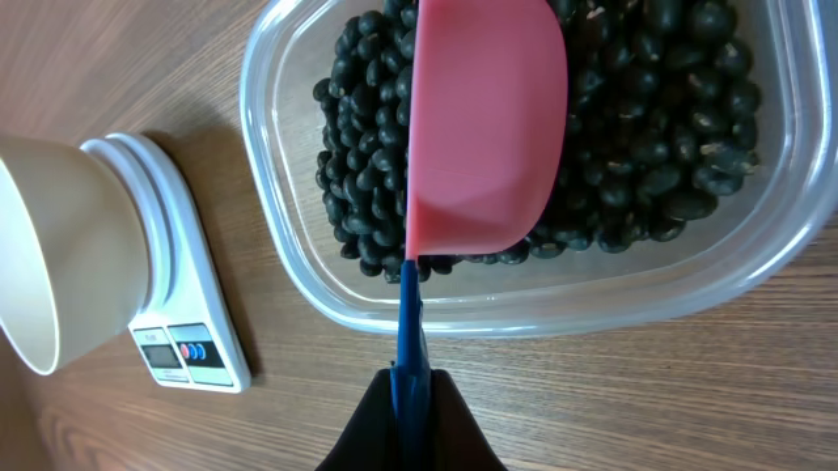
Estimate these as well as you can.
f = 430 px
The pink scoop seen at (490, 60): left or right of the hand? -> right
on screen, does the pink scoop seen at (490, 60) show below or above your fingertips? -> above
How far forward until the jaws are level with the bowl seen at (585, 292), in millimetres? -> 18 millimetres
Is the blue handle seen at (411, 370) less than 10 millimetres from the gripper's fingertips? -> no
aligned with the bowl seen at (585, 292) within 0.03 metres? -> no
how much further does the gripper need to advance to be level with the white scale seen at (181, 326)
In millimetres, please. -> 201 millimetres
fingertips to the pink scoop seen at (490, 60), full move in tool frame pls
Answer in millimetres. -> right 18 millimetres, then up 67 millimetres, then forward 37 millimetres
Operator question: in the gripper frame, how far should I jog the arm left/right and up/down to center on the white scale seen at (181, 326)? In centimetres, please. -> left 18.7 centimetres, then down 13.4 centimetres
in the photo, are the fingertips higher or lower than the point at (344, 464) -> higher
